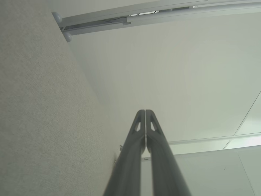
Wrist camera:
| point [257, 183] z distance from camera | 0.732 metres. |
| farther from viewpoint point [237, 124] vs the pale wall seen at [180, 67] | Point [237, 124]. |
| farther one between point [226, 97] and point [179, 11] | Point [226, 97]. |
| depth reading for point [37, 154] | 0.203 metres. |
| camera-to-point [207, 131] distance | 1.018 metres. |
